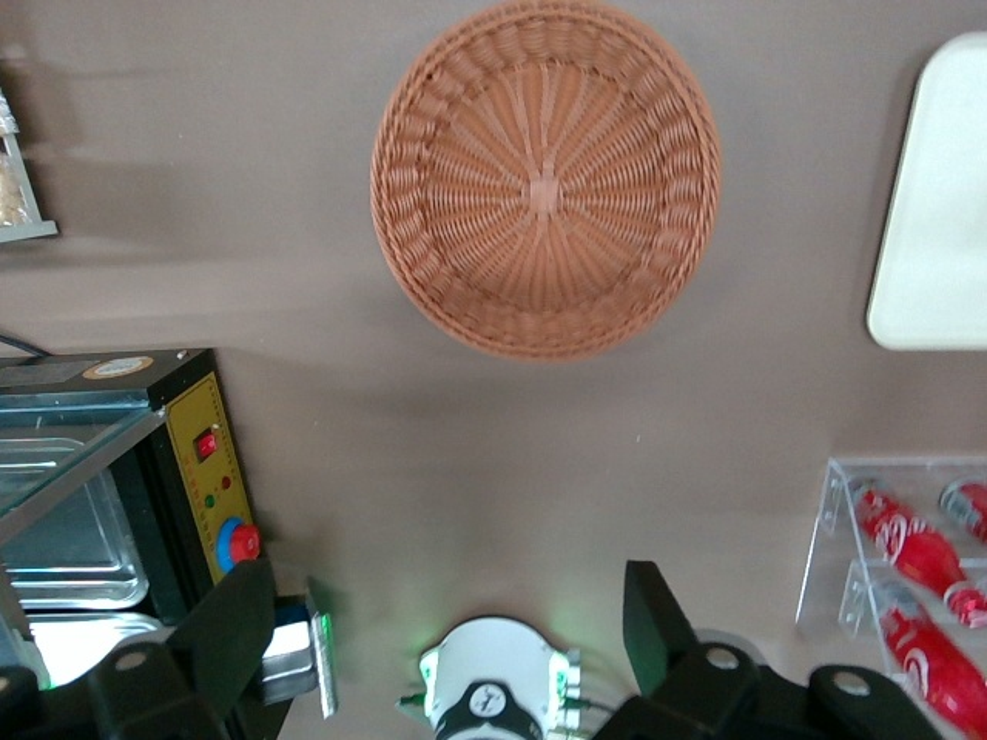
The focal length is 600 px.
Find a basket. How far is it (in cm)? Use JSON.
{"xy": [546, 173], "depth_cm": 53.8}
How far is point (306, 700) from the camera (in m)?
0.81
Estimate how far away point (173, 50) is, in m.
0.53
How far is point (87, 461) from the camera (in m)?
0.45
